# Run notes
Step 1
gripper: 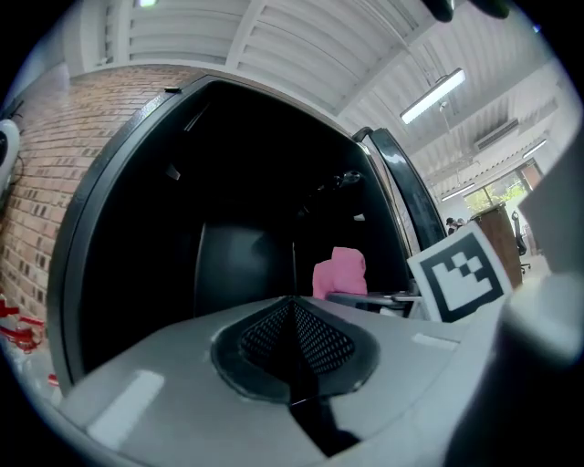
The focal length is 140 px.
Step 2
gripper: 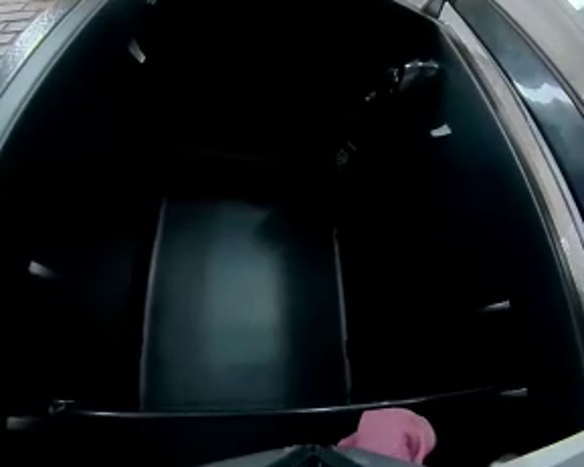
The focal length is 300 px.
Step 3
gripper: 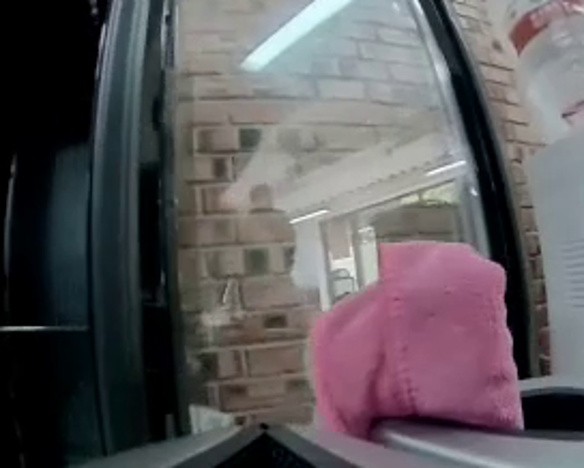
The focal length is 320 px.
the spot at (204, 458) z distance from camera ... 7.3cm.
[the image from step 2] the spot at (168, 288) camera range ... 38.5cm.
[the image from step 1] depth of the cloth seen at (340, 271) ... 17.8cm.
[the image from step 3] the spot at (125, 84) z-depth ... 13.7cm.
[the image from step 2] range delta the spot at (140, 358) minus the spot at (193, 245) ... -10.2cm.
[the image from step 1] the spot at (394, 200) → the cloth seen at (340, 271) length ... 16.5cm.
